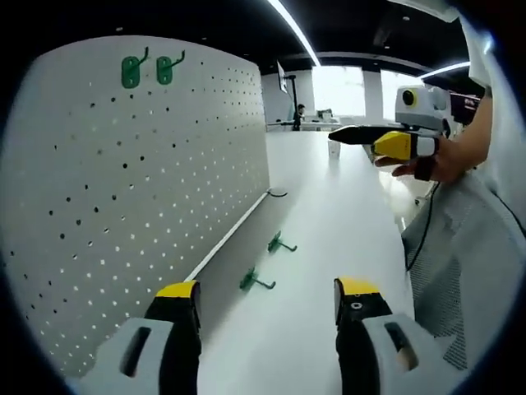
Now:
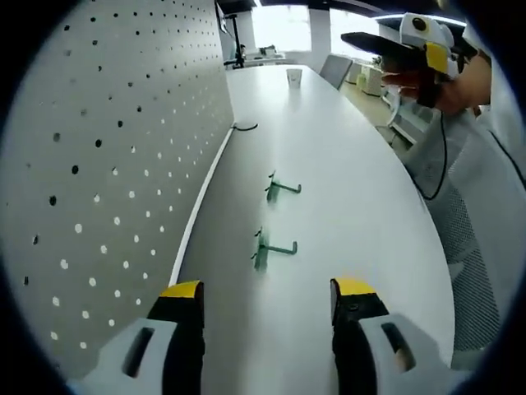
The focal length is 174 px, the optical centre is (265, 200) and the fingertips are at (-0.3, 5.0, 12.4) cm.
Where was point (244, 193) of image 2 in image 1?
[252, 244]
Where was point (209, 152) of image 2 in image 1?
[235, 212]
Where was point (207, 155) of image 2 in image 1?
[233, 215]
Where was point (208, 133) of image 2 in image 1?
[241, 194]
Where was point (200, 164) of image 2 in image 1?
[223, 222]
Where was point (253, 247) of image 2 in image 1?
[245, 277]
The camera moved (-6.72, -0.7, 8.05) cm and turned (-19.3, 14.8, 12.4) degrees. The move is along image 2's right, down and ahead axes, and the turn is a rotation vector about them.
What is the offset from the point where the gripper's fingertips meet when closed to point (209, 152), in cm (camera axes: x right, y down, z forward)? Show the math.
In image 1: (235, 212)
Lens distortion: too large to triangulate
Depth by eye ≈ 26.1 cm
Right of the camera ≈ -9.1 cm
Down from the camera ≈ -7.7 cm
From the fingertips = (right, down, depth) - fingertips = (-9.1, -7.7, 26.1) - (-0.3, 5.0, 12.4) = (-8.8, -12.7, 13.7) cm
Would the fingertips close on that exact spot? no
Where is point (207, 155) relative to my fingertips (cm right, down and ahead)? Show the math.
In image 1: (233, 215)
Lens distortion: too large to triangulate
Depth by eye ≈ 25.7 cm
Right of the camera ≈ -9.2 cm
Down from the camera ≈ -7.0 cm
From the fingertips = (right, down, depth) - fingertips = (-9.2, -7.0, 25.7) - (-0.3, 5.0, 12.4) = (-8.9, -12.0, 13.3) cm
Would the fingertips close on that exact spot? no
